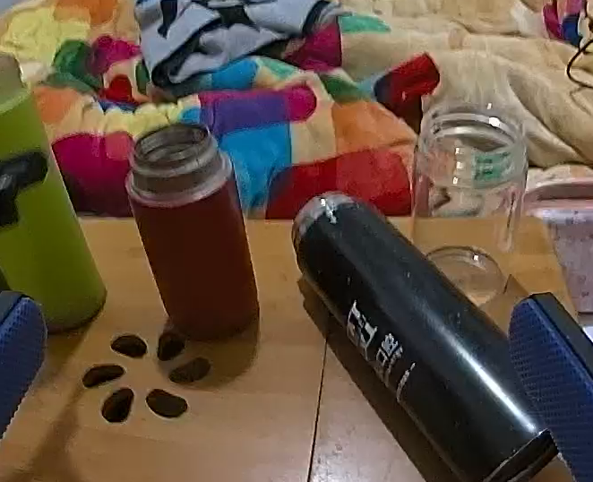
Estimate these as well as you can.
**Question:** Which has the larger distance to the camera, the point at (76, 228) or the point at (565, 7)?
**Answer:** the point at (565, 7)

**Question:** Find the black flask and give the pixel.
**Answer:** (422, 343)

